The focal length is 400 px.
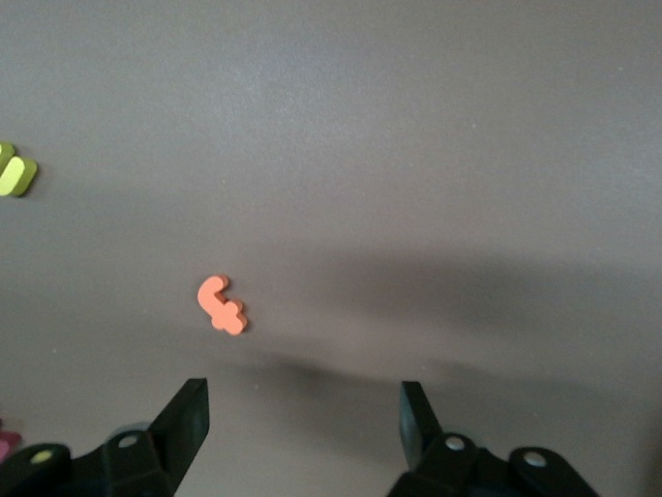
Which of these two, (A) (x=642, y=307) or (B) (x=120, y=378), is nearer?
(A) (x=642, y=307)

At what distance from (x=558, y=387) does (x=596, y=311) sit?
42mm

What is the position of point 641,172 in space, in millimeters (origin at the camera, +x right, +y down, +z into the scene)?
(140, -35, 179)

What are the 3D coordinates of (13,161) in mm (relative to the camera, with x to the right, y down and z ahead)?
(-161, -45, 200)

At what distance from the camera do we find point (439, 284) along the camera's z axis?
7.72 inches

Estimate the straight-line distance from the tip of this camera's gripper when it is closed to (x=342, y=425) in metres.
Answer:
0.061

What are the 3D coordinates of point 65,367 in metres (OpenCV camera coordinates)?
(-0.151, 0.066, 0.224)

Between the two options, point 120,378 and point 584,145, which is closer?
point 584,145

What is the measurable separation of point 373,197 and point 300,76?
0.067 metres

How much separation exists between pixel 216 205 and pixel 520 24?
0.538 ft

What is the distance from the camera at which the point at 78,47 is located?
0.197 m

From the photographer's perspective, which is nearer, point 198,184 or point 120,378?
point 198,184

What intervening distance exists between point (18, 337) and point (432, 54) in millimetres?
266

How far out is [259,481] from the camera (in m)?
0.222

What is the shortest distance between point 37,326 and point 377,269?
0.628 feet

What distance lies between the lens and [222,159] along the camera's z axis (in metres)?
0.198

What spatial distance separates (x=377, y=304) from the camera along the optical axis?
0.201 meters

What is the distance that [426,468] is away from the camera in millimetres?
98

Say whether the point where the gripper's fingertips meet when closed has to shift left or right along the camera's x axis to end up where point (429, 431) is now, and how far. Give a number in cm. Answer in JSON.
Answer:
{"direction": "right", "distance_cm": 3.9}

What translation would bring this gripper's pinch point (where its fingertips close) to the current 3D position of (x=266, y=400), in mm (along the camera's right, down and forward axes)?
(-25, 21, 50)

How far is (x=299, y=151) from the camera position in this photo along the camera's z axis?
194 mm

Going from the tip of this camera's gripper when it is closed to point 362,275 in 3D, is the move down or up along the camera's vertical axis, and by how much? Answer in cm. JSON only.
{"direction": "up", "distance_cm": 4.7}

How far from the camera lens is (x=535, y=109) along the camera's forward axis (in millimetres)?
180

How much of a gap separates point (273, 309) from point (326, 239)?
0.149 ft

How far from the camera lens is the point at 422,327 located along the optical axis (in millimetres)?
200
